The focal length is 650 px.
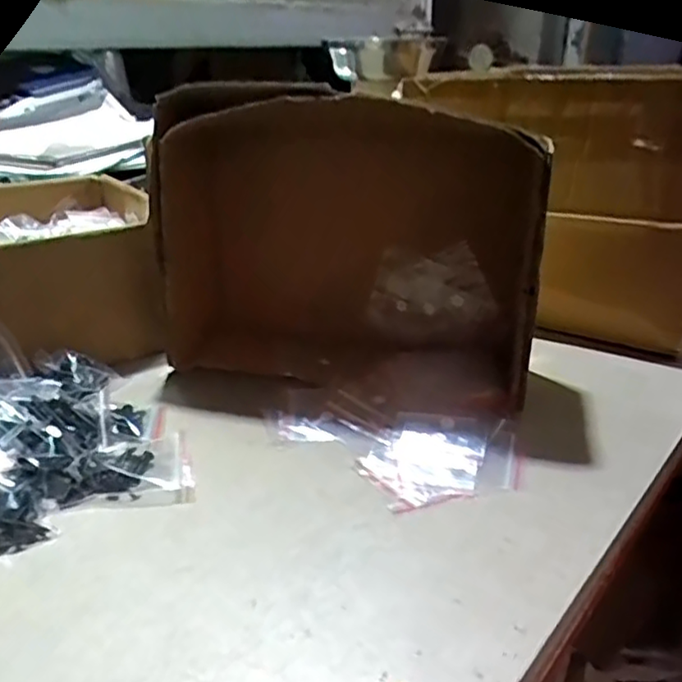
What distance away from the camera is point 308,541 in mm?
385

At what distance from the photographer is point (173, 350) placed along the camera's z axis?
57.2 cm

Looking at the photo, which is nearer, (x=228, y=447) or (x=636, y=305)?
(x=228, y=447)

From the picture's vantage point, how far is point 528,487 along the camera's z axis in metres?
0.43

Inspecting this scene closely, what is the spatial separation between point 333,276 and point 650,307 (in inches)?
14.70

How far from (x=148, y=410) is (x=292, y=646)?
0.845 ft

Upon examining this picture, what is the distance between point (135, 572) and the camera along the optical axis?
0.36m

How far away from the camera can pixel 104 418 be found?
0.48 metres

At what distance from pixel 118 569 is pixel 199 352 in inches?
9.38

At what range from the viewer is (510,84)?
2.079 feet

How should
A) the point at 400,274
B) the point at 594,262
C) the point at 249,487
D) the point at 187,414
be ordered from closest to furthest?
1. the point at 249,487
2. the point at 187,414
3. the point at 400,274
4. the point at 594,262

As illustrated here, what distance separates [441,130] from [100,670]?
382 millimetres

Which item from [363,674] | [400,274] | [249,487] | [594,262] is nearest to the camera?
[363,674]

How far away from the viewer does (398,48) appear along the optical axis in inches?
47.44

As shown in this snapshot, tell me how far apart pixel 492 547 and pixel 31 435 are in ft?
0.99

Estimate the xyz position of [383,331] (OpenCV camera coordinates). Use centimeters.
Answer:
(4.1, -0.9, 62.1)

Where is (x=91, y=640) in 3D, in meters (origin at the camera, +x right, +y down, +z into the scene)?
(-0.123, 0.147, 0.319)

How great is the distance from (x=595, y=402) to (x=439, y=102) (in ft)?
1.14

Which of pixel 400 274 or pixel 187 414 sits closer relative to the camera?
pixel 187 414

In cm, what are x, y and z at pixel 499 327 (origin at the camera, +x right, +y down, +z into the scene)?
(14.0, -1.2, 57.4)

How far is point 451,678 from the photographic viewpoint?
30.3 centimetres

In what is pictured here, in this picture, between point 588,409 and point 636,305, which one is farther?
point 636,305

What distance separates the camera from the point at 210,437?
48.0 cm
